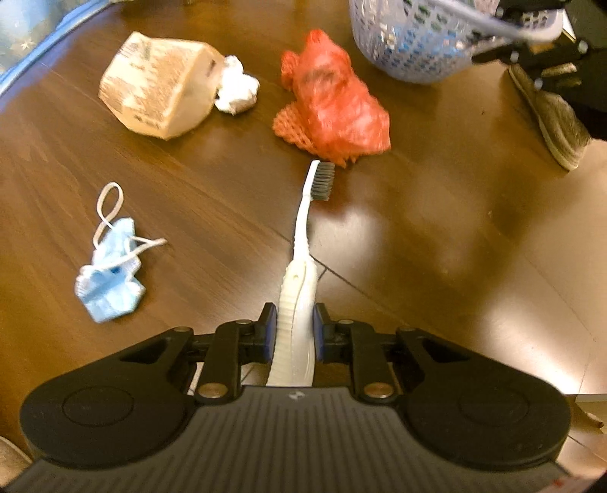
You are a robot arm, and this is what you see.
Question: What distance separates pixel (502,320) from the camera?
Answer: 22.1 centimeters

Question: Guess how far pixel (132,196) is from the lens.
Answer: 23.8 centimeters

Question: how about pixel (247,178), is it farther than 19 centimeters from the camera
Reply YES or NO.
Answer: YES

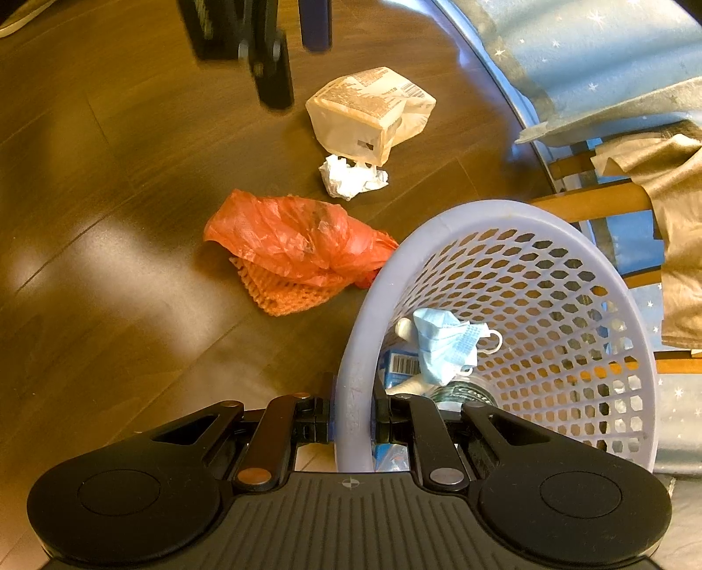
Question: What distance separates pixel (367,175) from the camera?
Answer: 31.8 centimeters

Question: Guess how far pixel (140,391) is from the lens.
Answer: 21.7 centimeters

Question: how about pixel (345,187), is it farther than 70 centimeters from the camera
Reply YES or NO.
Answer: NO

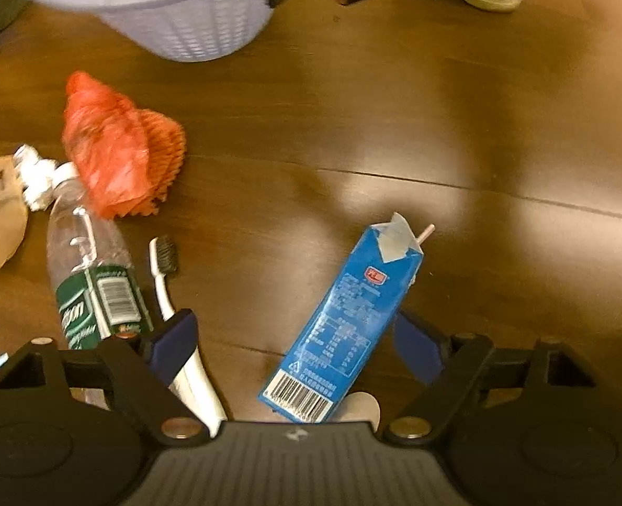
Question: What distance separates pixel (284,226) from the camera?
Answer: 29.1 centimeters

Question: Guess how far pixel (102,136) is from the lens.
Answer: 24.4 centimeters

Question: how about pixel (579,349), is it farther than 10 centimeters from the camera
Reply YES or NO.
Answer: YES

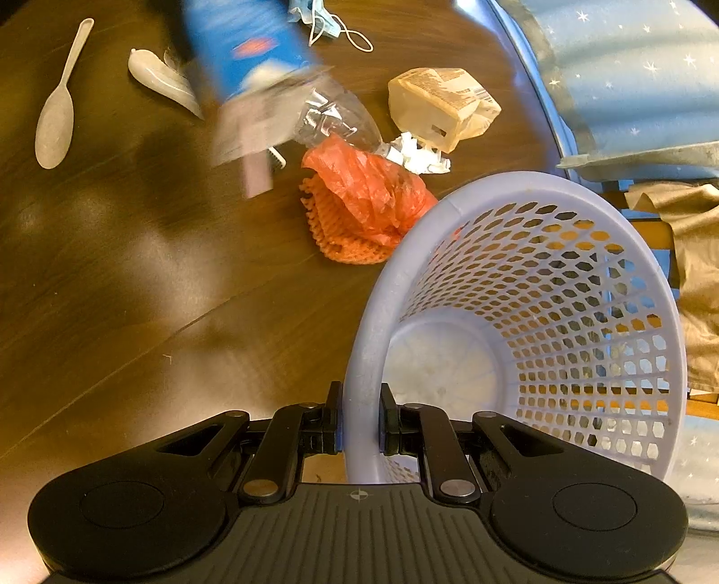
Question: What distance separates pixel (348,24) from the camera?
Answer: 30.4 centimeters

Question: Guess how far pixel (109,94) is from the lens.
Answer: 17.1 centimeters

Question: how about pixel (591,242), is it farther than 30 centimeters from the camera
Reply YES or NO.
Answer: NO

